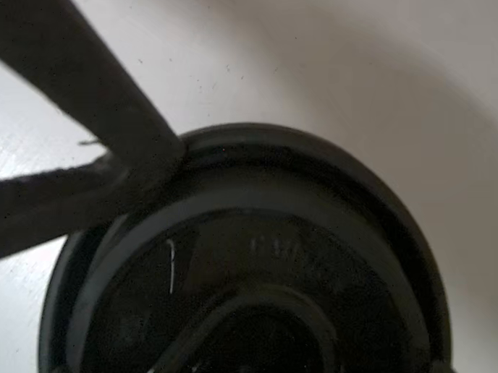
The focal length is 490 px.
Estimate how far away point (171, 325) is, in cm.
9.1
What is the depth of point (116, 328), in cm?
9.0
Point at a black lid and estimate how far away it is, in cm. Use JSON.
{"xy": [247, 295], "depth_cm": 8.7}
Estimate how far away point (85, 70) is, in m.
0.064
